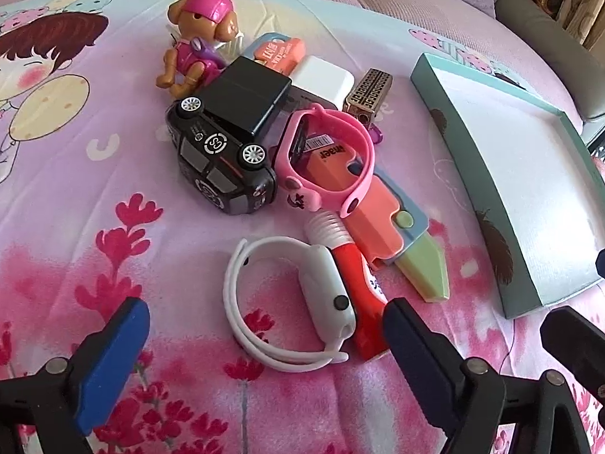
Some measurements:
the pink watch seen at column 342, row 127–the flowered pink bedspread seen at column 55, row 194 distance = 15.8 centimetres
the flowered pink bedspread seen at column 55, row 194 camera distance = 14.0 centimetres
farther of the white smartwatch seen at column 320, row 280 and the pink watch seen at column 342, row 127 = the pink watch
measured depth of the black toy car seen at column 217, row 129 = 14.2 centimetres
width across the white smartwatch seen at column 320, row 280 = 4.7 centimetres
